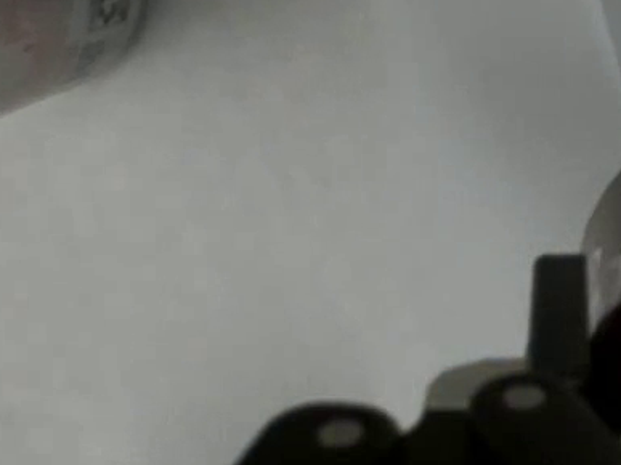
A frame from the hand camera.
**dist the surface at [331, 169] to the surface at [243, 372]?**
6.0 cm

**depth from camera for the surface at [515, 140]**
27.7 cm

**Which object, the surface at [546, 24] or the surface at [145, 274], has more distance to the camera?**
the surface at [145, 274]

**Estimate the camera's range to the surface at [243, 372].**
31.3 cm

